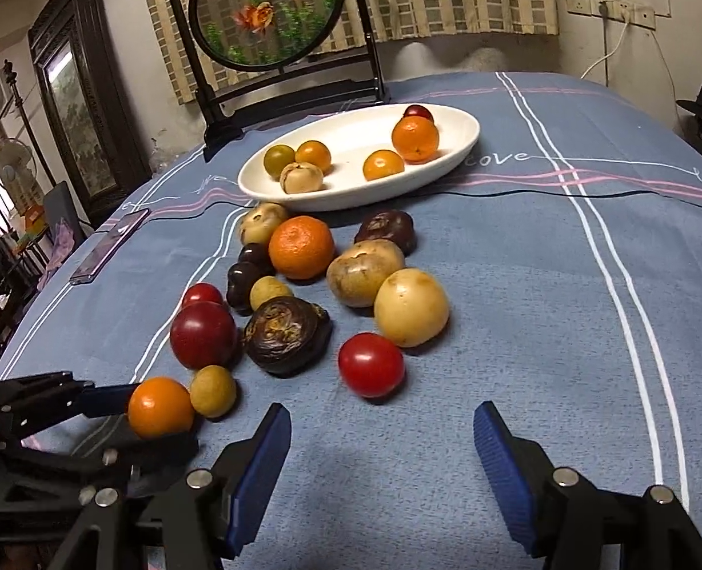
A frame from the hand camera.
<question>Give the depth of the red tomato at pixel x=371, y=365 relative to the camera. Tell me briefly.</question>
<answer>About 0.146 meters.</answer>
<question>Determine whether the white plate at pixel x=355, y=135 is positioned farther from the camera than pixel x=179, y=246.</question>
<answer>Yes</answer>
<question>Hey, which is nearer the camera, pixel x=286, y=538 or the orange fruit at pixel x=161, y=406? Answer in a sentence.</question>
<answer>Pixel x=286, y=538 is closest.</answer>
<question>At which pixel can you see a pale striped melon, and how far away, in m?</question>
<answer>I can't spot any pale striped melon.</answer>
<question>Tell me the distance from the viewpoint to the phone. Tell me briefly.</question>
<answer>Roughly 0.418 meters.</answer>
